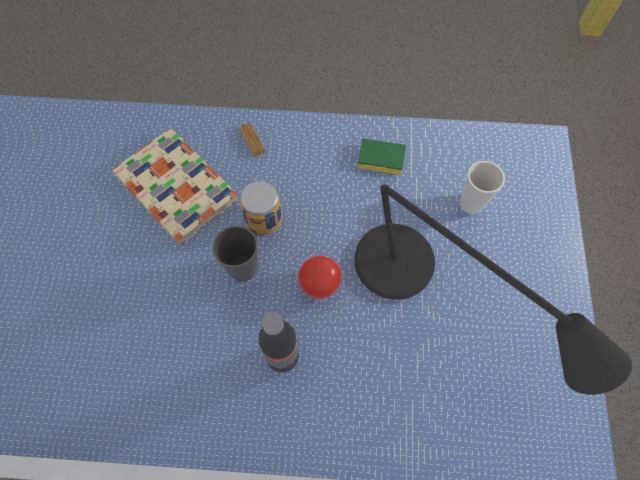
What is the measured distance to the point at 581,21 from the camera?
8.090ft

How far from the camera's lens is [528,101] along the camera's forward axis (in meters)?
2.319

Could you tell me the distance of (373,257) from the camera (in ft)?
3.457

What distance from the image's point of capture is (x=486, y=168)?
3.445ft

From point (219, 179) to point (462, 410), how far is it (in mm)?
644

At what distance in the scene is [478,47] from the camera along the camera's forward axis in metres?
2.440

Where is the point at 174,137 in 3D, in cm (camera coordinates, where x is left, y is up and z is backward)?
(31.0, 21.9, -116.0)

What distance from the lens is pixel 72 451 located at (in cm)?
92.8

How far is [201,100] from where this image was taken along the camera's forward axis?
232.2 centimetres

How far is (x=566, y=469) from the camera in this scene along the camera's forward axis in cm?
91.6

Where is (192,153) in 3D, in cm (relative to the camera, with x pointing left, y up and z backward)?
(26.8, 18.2, -114.4)

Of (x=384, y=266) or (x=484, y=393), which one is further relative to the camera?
(x=384, y=266)

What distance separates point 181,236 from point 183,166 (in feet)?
0.526

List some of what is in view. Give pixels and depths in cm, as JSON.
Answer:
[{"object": "cup", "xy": [237, 252], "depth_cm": 105.4}]

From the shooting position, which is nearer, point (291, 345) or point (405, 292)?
point (291, 345)

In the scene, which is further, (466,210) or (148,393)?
(466,210)

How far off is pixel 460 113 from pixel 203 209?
1.535 meters

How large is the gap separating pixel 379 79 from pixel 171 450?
185.8 cm
